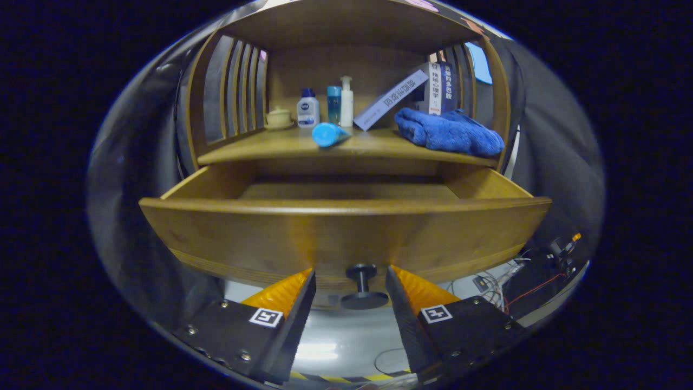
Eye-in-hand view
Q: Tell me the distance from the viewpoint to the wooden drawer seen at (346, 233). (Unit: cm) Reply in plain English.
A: Maybe 11.7 centimetres.
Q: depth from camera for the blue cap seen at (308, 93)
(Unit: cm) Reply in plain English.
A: 38.5 centimetres.
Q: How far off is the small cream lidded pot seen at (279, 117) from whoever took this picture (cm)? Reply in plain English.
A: 40.7 centimetres or so.
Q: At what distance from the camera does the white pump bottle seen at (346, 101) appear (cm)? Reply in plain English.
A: About 42.3 centimetres from the camera.
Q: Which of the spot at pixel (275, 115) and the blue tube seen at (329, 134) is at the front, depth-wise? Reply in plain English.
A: I'd say the blue tube seen at (329, 134).
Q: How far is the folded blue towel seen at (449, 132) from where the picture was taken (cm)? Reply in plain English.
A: I'd estimate 21.3 centimetres.
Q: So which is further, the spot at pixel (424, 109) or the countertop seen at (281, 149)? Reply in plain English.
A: the spot at pixel (424, 109)
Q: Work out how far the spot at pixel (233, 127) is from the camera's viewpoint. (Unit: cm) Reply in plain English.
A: About 31.9 centimetres.
